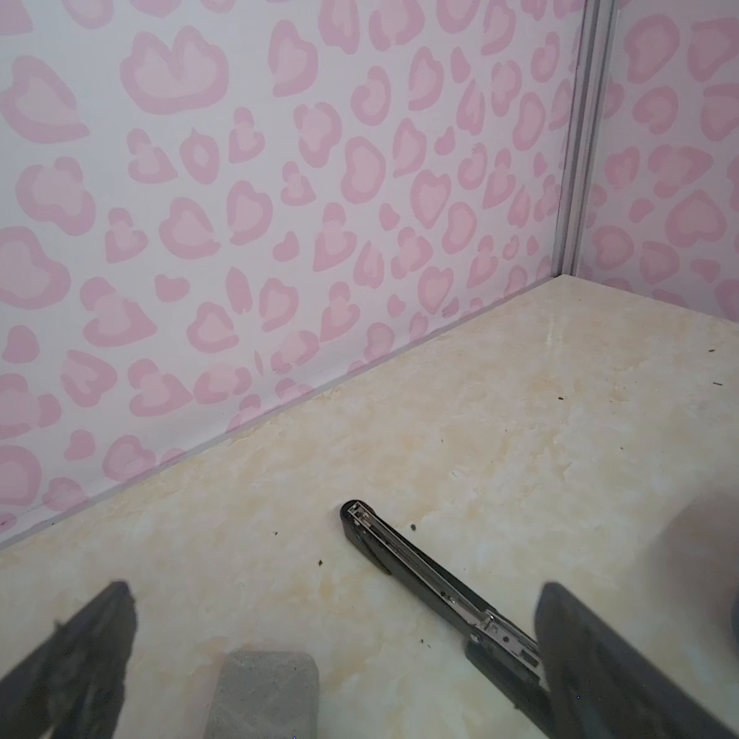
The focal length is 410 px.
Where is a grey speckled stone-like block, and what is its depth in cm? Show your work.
Pixel: (266, 691)
Edge pixels: (215, 695), (319, 695)
Size in pixels = 319 - 215 = 104 px
True size ≈ 6.8 cm
Distance = focal length × true size / size in pixels = 410 × 6.8 / 104 = 26.8 cm
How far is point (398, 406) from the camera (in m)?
0.528
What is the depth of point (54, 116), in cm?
37.0
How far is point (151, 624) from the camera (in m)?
0.351
